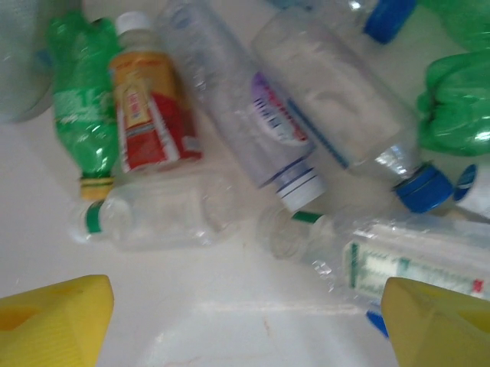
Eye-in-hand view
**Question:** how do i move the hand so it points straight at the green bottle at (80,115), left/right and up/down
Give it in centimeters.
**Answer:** Left 13.8 cm, then up 1.2 cm

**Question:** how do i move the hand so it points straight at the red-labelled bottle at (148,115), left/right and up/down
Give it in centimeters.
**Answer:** Left 7.4 cm, then up 1.7 cm

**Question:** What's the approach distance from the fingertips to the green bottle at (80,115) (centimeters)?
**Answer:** About 17.7 cm

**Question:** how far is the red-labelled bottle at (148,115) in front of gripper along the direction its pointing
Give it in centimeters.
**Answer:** About 15.6 cm

